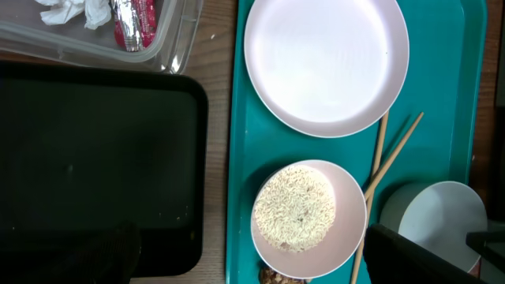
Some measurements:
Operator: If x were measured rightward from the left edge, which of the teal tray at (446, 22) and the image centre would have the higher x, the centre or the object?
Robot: the object
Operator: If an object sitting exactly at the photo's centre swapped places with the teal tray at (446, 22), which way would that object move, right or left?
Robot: right
